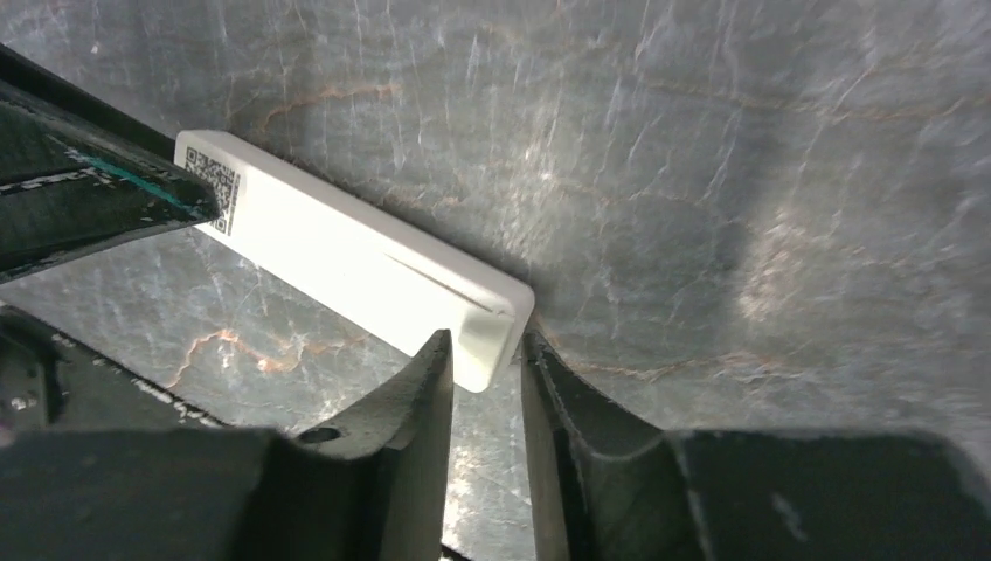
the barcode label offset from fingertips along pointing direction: 2.7 inches
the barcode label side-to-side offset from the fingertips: 4.2 inches to the left
